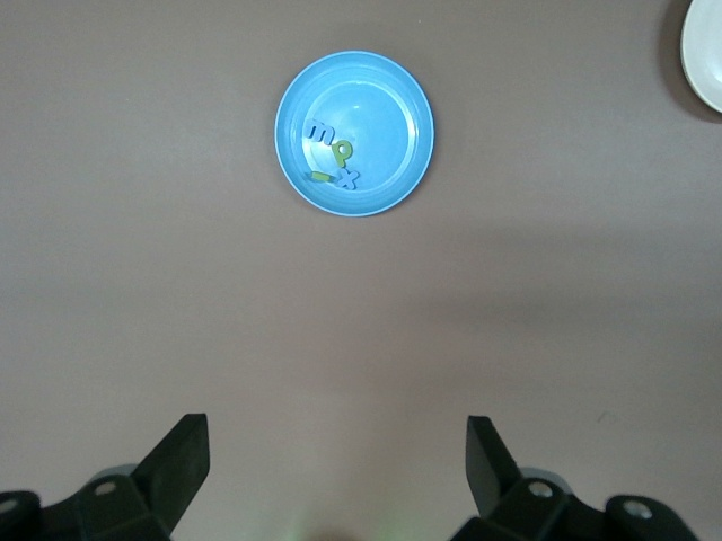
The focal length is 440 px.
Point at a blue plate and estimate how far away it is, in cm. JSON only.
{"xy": [354, 121], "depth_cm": 55.8}
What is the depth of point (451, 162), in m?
0.569
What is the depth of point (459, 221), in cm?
58.3
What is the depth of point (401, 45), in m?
0.543
